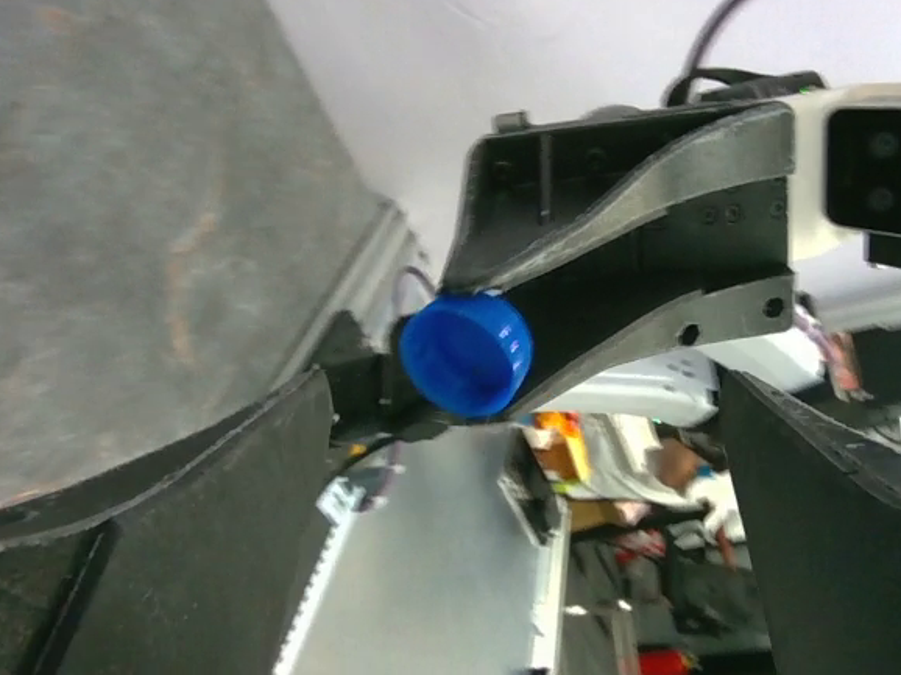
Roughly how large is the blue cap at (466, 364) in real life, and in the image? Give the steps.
Actual span ≈ 3.0 cm
Edge pixels: (466, 295), (466, 417)
Apparent span = 417 - 295 = 122 px
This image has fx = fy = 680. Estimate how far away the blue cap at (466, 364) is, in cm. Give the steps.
Depth = focal length × actual span / apparent span = 680 × 3.0 / 122 = 16.7 cm
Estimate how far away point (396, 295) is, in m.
0.723
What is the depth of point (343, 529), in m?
0.537
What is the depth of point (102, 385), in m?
0.370
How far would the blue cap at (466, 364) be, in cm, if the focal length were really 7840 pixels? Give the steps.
Depth = focal length × actual span / apparent span = 7840 × 3.0 / 122 = 192.8 cm
